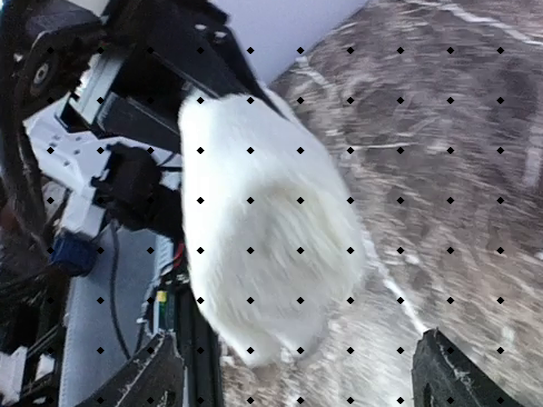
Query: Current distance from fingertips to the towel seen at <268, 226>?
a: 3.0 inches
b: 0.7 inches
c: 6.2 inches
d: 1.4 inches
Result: d
